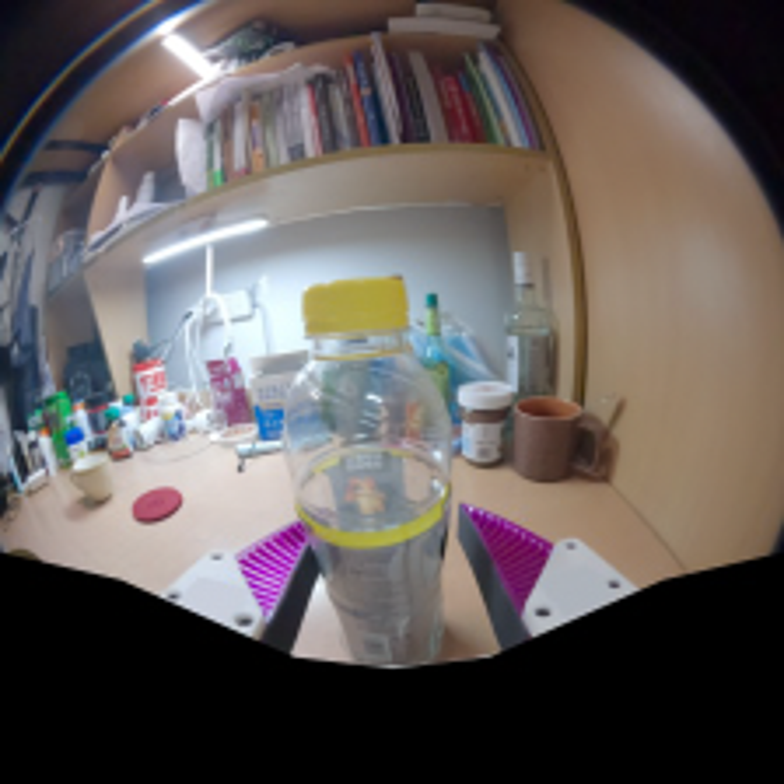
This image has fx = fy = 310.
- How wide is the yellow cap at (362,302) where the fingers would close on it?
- approximately 1.7 centimetres
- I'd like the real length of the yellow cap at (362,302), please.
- approximately 3.5 centimetres
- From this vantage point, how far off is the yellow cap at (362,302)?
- approximately 9.9 centimetres
